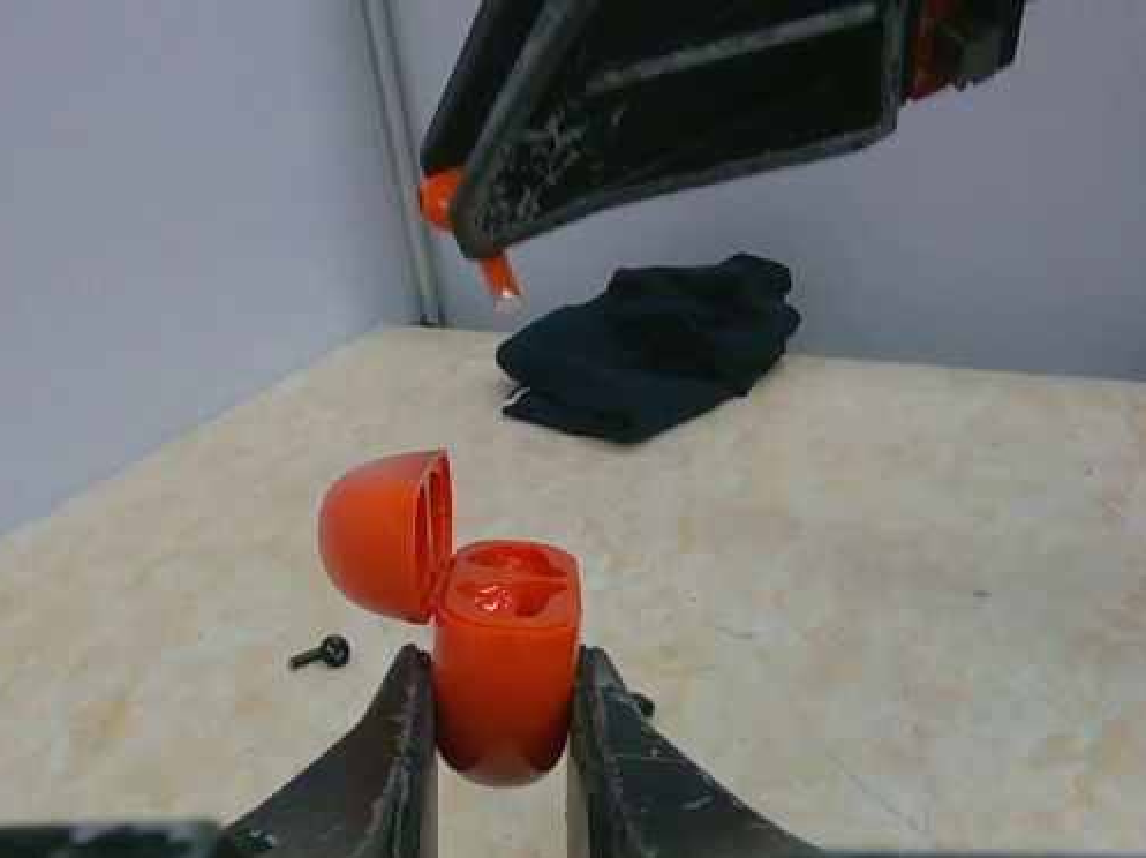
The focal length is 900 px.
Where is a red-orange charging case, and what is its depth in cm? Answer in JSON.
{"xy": [501, 600], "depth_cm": 12.6}
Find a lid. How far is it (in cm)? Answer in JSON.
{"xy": [388, 513], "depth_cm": 12.1}
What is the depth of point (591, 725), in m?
0.109
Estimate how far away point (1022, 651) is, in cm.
40.7
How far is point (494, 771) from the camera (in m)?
0.122
